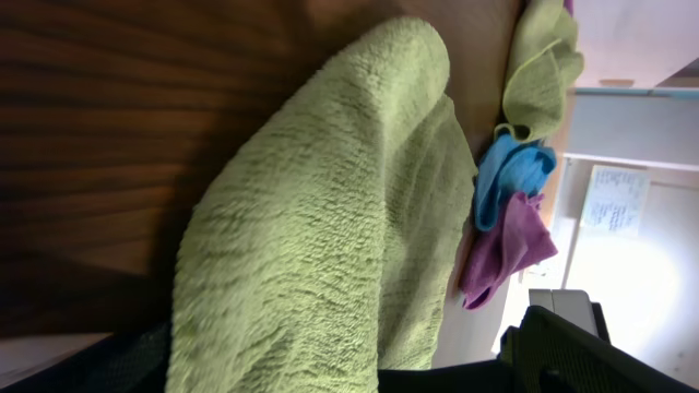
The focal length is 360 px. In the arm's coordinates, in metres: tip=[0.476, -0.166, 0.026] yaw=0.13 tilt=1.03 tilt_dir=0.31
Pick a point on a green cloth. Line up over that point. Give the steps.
Green cloth: at (323, 234)
Going straight down, the gripper lands at: (246, 282)
Gap right in the picture: about 0.019 m
Gap up in the picture: about 0.015 m
Picture right, in the arm's axes = (cos(yaw), sin(yaw)) = (cos(0.13), sin(0.13)) = (0.992, 0.130)
Picture up, in the arm's axes = (-sin(yaw), cos(yaw)) = (-0.130, 0.992)
Move = gap right * picture right + gap up * picture up = 0.019 * (0.992, 0.130) + 0.015 * (-0.130, 0.992) = (0.017, 0.017) m
Goal = tip + move = (0.476, -0.166) + (0.017, 0.017) = (0.493, -0.149) m
Distance to move = sqrt(0.017^2 + 0.017^2) = 0.024 m
Already lined up (within 0.02 m)? 0.024 >= 0.02, so no
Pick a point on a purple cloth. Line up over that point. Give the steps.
Purple cloth: at (510, 247)
Going straight down, the gripper lands at: (246, 282)
Gap right in the picture: about 0.363 m
Gap up in the picture: about -0.120 m (measured in the arm's xy plane; from this camera angle, the point appears above the landing spot)
Picture right, in the arm's axes = (cos(yaw), sin(yaw)) = (cos(0.13), sin(0.13)) = (0.992, 0.130)
Picture up, in the arm's axes = (-sin(yaw), cos(yaw)) = (-0.130, 0.992)
Move = gap right * picture right + gap up * picture up = 0.363 * (0.992, 0.130) + (-0.120) * (-0.130, 0.992) = (0.376, -0.072) m
Goal = tip + move = (0.476, -0.166) + (0.376, -0.072) = (0.852, -0.238) m
Distance to move = sqrt(0.376^2 + (-0.072)^2) = 0.383 m
Already lined up (within 0.02 m)? 0.383 >= 0.02, so no
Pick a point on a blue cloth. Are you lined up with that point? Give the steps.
Blue cloth: at (518, 165)
Going straight down, the gripper lands at: (246, 282)
Gap right in the picture: about 0.407 m
Gap up in the picture: about -0.029 m (measured in the arm's xy plane; from this camera angle, the point appears above the landing spot)
Picture right, in the arm's axes = (cos(yaw), sin(yaw)) = (cos(0.13), sin(0.13)) = (0.992, 0.130)
Picture up, in the arm's axes = (-sin(yaw), cos(yaw)) = (-0.130, 0.992)
Move = gap right * picture right + gap up * picture up = 0.407 * (0.992, 0.130) + (-0.029) * (-0.130, 0.992) = (0.408, 0.024) m
Goal = tip + move = (0.476, -0.166) + (0.408, 0.024) = (0.884, -0.142) m
Distance to move = sqrt(0.408^2 + 0.024^2) = 0.409 m
Lined up (within 0.02 m)? 0.409 >= 0.02, so no
